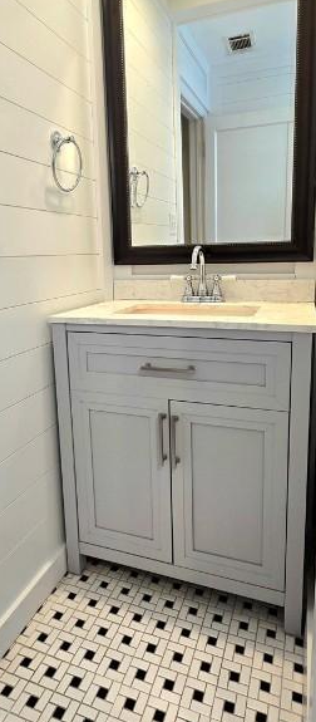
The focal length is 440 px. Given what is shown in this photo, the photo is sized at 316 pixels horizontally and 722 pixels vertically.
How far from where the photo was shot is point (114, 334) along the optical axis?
1.38 m

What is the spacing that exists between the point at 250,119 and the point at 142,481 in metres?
1.33

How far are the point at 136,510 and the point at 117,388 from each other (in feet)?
1.37

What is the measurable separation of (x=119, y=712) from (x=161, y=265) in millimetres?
1422

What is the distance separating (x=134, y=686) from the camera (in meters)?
1.24

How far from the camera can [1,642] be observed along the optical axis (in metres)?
1.34

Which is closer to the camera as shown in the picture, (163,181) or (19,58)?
(19,58)

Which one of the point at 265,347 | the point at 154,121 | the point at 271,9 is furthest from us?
the point at 154,121

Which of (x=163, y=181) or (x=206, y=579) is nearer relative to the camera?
(x=206, y=579)

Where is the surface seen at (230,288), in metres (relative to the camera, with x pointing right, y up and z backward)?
(0.28, 0.29, -1.68)

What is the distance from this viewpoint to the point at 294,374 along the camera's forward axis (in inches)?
46.6

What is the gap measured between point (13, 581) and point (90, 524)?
30 centimetres

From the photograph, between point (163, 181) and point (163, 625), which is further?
point (163, 181)

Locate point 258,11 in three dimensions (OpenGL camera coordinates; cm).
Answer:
(35, 122, -144)

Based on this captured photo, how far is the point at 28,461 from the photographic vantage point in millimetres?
1429

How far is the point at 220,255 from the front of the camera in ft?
5.49

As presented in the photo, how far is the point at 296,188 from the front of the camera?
4.91ft

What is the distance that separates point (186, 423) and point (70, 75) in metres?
1.29

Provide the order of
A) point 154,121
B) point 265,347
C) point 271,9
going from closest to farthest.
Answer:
point 265,347, point 271,9, point 154,121

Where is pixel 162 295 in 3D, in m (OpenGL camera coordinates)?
(0.02, 0.28, -1.81)

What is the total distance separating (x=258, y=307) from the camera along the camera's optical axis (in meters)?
1.56

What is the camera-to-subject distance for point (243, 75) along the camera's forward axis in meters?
1.51

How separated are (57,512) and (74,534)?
0.33 ft
